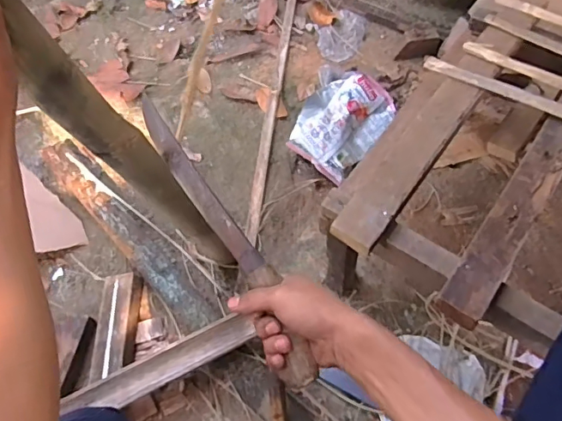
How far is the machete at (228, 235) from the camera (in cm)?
52.3
